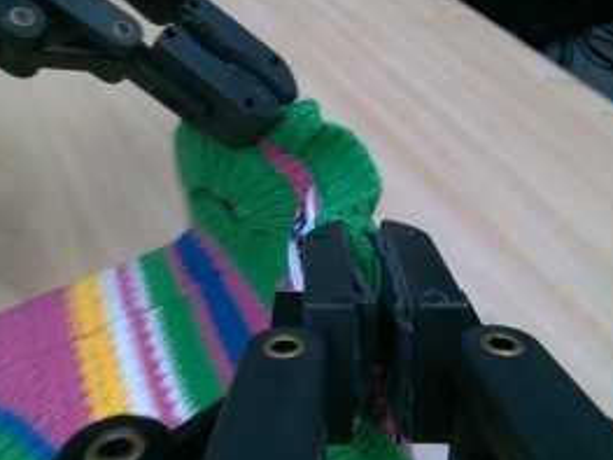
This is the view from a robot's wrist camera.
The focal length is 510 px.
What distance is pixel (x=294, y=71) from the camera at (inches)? 13.0 in.
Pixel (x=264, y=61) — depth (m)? 0.156 m.
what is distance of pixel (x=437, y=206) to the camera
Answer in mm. 262 mm.
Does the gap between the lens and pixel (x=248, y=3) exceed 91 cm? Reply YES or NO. NO.
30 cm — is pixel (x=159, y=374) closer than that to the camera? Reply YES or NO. YES.
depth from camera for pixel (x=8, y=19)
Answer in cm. 12.4 cm.
